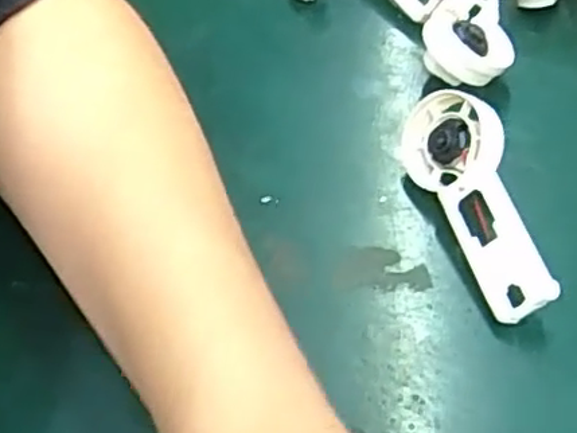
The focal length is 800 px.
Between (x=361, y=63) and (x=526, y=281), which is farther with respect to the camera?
(x=361, y=63)

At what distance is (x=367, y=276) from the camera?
304 mm

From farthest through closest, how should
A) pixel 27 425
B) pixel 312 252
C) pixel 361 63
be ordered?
pixel 361 63 > pixel 312 252 > pixel 27 425

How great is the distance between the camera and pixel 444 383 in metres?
0.28

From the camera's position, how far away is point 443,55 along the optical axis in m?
0.34

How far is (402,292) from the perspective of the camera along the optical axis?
29.9cm

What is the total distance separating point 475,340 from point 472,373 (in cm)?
1.2

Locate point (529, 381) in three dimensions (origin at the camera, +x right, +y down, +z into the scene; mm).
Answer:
(82, 56, 278)

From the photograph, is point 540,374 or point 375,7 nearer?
point 540,374

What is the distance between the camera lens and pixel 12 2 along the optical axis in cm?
27.7

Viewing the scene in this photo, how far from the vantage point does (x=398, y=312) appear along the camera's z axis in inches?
11.58

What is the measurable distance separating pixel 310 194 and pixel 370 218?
0.03 metres

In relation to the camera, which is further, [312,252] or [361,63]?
[361,63]

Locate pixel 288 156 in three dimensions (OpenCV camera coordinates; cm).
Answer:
(0.0, -2.6, 34.3)

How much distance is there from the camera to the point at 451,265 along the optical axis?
1.007ft

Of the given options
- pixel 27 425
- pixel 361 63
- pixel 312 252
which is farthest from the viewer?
pixel 361 63

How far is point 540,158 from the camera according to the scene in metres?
0.33

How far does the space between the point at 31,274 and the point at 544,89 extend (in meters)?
0.24

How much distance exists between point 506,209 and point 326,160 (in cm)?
8.3

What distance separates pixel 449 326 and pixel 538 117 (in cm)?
11.1

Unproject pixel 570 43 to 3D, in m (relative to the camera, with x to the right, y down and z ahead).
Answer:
(0.134, -0.082, 0.380)

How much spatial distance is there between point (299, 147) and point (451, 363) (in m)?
0.12

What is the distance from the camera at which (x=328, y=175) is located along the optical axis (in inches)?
13.13
